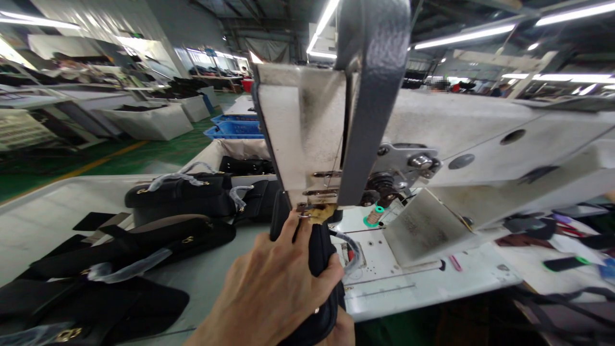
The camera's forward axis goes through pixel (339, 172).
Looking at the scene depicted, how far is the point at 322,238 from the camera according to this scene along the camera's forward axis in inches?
8.52

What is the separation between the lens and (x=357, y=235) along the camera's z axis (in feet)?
1.854

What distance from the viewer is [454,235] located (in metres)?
0.285

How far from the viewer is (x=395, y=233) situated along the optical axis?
494 mm

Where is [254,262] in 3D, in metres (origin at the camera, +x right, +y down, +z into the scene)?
(-0.083, 0.117, 0.147)

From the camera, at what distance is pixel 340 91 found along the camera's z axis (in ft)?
0.265

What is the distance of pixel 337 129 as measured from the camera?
9.1 cm

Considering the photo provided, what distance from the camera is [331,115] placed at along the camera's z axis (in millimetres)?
86

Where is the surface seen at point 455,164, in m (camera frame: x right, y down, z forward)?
(0.099, -0.010, 0.130)

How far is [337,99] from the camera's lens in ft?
0.270

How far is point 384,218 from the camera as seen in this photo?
2.049 feet
